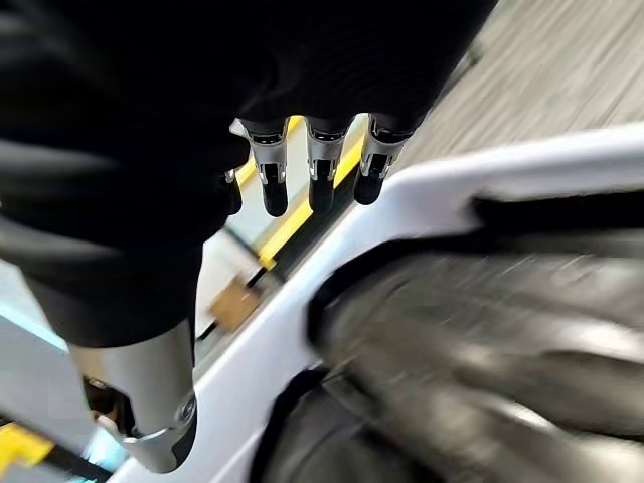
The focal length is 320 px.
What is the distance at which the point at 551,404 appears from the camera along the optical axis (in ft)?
0.458

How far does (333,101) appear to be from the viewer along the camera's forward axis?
0.076m

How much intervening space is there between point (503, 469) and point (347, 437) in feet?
0.271

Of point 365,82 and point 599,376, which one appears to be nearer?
point 365,82

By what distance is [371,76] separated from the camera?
0.070m

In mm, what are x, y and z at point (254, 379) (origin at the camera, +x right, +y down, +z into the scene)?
(-44, 102, 264)

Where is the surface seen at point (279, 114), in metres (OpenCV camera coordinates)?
(-0.007, -0.037, 0.082)

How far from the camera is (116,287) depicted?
0.059m

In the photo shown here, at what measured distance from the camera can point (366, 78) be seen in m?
0.070

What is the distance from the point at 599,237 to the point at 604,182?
0.098ft

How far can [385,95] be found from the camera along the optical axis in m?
0.077

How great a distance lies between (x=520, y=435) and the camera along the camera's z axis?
139mm

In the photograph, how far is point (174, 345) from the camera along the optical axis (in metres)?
0.071

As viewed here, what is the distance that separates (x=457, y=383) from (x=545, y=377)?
3.9 cm

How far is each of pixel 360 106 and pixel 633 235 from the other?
17.8 centimetres

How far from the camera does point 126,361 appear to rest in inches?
2.66

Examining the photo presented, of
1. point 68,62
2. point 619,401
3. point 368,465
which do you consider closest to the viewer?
point 68,62

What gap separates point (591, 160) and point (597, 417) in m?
0.123

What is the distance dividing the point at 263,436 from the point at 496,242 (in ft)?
0.769

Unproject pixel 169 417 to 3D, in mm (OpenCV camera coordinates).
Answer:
(-36, 42, 83)

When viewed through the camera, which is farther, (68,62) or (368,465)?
(368,465)

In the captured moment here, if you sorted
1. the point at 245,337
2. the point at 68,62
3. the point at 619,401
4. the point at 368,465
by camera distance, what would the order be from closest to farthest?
the point at 68,62, the point at 619,401, the point at 368,465, the point at 245,337

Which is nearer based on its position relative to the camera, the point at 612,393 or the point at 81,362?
the point at 81,362
